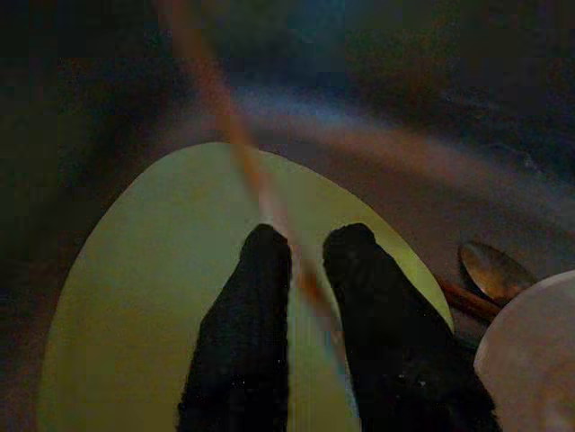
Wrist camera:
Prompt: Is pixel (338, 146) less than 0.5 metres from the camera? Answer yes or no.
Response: yes

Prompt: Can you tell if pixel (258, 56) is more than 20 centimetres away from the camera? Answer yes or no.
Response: yes

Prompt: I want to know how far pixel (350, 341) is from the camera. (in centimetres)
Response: 6.9 centimetres

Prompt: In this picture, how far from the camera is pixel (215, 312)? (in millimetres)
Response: 69 millimetres

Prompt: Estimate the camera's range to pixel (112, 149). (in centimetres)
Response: 22.8 centimetres

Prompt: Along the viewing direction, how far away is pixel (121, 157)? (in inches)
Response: 9.2 inches

